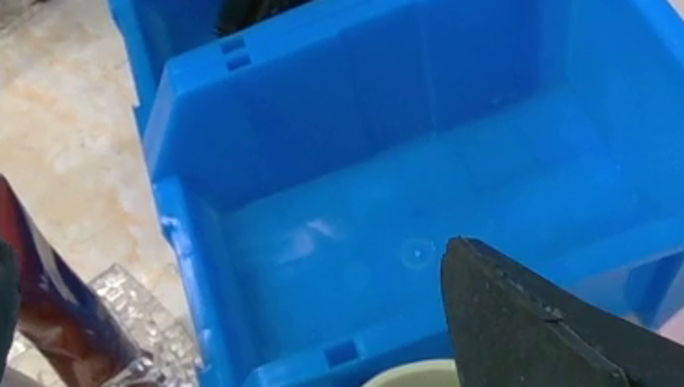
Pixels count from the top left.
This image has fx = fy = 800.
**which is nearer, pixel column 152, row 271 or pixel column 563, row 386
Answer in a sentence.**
From the camera's viewpoint, the closer of pixel column 152, row 271 and pixel column 563, row 386 is pixel column 563, row 386.

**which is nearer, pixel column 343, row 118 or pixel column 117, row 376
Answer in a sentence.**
From the camera's viewpoint, the closer of pixel column 343, row 118 and pixel column 117, row 376 is pixel column 117, row 376.

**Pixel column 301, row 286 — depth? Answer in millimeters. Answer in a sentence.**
Pixel column 301, row 286 has a depth from the camera of 418 mm.

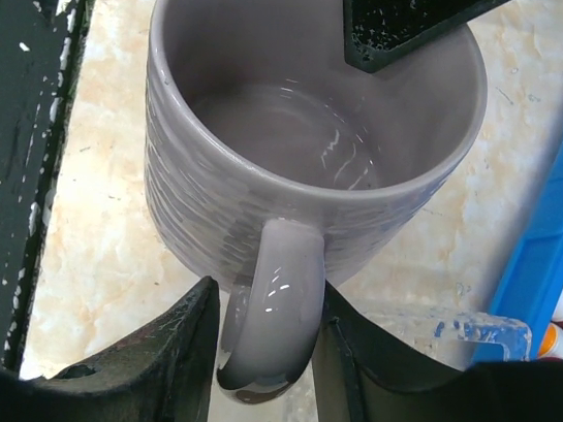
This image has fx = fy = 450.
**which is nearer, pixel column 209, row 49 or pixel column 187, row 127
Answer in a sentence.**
From the camera's viewpoint, the closer of pixel column 209, row 49 and pixel column 187, row 127 is pixel column 187, row 127.

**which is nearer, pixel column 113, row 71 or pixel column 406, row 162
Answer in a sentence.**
From the camera's viewpoint, the closer of pixel column 113, row 71 and pixel column 406, row 162 is pixel column 406, row 162.

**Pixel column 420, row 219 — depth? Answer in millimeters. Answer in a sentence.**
Pixel column 420, row 219 has a depth from the camera of 302 mm.

